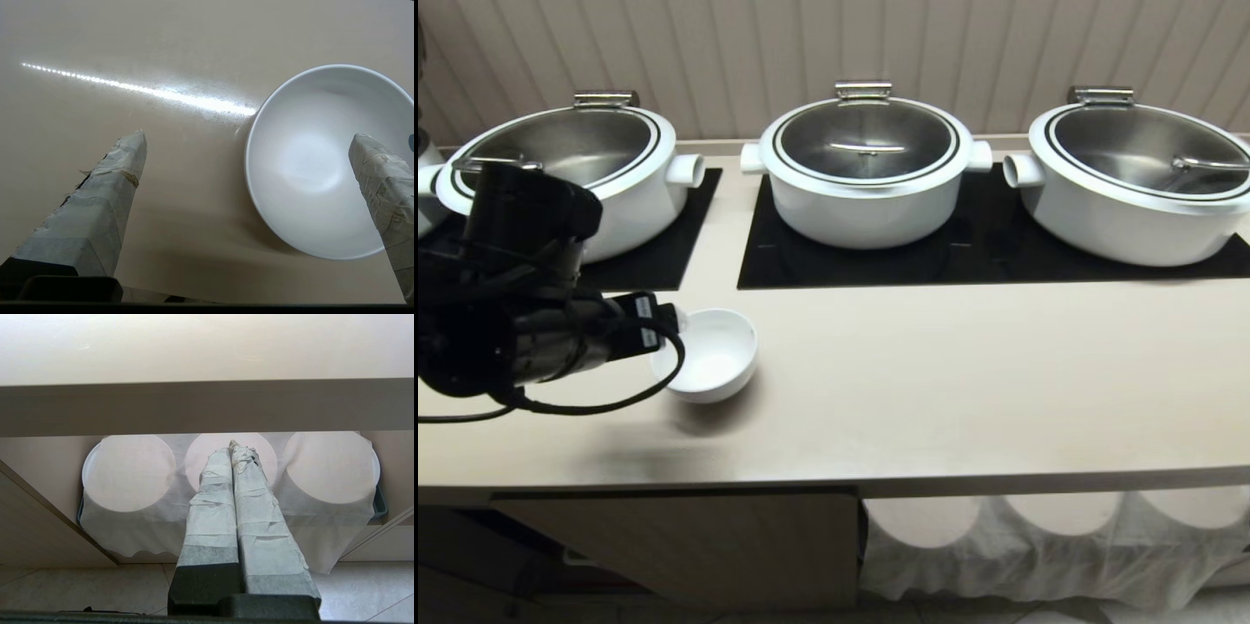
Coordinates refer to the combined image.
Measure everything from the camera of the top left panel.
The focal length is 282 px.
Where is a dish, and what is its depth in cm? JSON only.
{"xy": [316, 172], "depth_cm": 20.9}
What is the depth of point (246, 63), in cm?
22.3
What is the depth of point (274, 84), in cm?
22.5
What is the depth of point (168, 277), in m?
0.215
